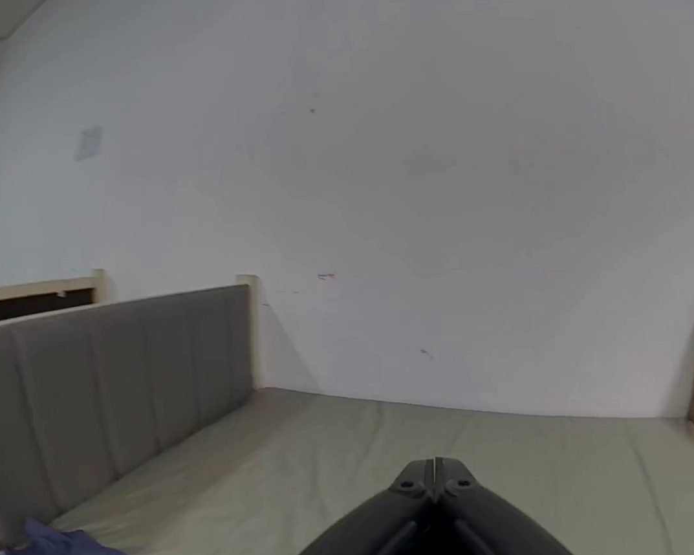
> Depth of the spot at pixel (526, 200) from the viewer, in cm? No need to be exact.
96 centimetres.
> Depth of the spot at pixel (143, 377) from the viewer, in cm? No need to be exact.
74 centimetres.
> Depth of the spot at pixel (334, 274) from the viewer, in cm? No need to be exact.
116 centimetres.
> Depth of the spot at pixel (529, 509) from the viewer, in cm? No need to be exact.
53 centimetres.
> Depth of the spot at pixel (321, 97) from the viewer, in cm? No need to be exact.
114 centimetres.
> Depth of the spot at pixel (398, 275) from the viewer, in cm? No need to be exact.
110 centimetres.
